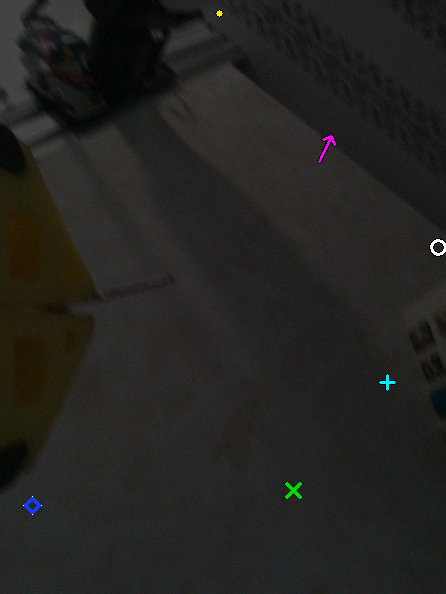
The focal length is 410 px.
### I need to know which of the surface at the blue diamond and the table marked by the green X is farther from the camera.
The table marked by the green X sits farther back.

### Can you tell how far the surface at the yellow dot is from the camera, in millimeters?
Roughly 677mm.

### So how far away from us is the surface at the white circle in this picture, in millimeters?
Estimated at 622mm.

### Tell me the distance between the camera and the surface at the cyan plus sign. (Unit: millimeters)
The surface at the cyan plus sign sits about 409mm away.

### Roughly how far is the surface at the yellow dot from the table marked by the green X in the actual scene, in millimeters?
roughly 719mm

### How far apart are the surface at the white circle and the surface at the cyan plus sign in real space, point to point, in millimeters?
Approximately 312mm.

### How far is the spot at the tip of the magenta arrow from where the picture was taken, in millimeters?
Depth: 717mm.

